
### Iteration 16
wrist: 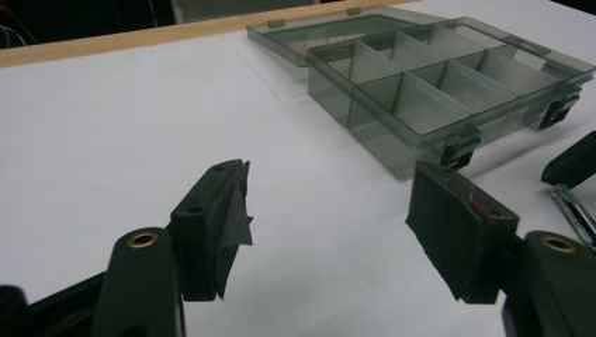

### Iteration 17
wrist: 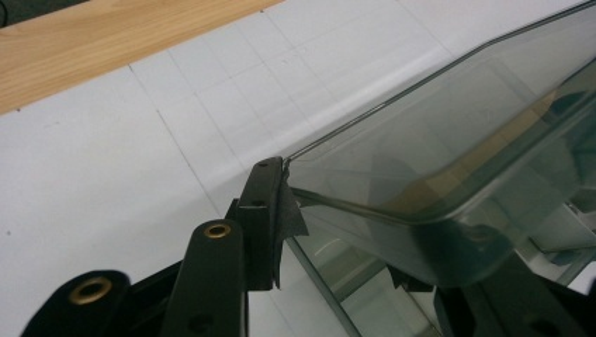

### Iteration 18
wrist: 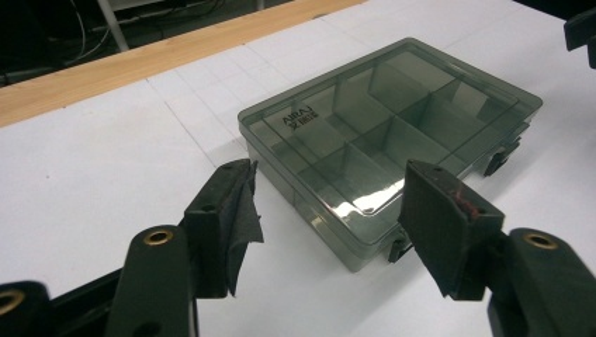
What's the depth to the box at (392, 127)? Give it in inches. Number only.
9.2

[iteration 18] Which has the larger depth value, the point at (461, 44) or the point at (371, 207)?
point at (461, 44)

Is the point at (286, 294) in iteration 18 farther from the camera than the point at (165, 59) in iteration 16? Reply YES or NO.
NO.

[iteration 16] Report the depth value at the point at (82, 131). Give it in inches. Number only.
9.0

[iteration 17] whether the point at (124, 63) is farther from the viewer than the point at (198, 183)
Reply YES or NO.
YES.

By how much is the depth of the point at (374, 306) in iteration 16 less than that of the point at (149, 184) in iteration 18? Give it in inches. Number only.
3.6

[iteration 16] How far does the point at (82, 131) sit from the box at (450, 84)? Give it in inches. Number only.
11.5

